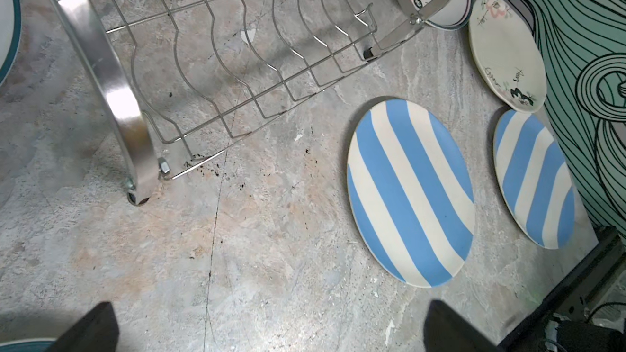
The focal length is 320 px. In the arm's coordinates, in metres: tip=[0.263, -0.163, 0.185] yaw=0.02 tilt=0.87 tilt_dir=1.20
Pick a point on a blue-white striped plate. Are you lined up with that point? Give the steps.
Blue-white striped plate: pixel (407, 176)
Spot straight below the gripper: (173, 271)
Offset right in the picture ≈ 0.267 m
Offset up in the picture ≈ 0.090 m
Picture right, in the arm's axes = (cos(yaw), sin(yaw)) = (cos(0.02), sin(0.02)) = (1.000, 0.020)
Picture up, in the arm's axes = (-sin(yaw), cos(yaw)) = (-0.020, 1.000)
Move = offset right × picture right + offset up × picture up = 0.267 × (1.000, 0.020) + 0.090 × (-0.020, 1.000) = (0.265, 0.095) m
Goal = tip + move = (0.263, -0.163) + (0.265, 0.095) = (0.528, -0.068) m
Distance to move = √(0.265² + 0.095²) = 0.282 m
Lined up (within 0.02 m)? 0.282 ≥ 0.02, so no
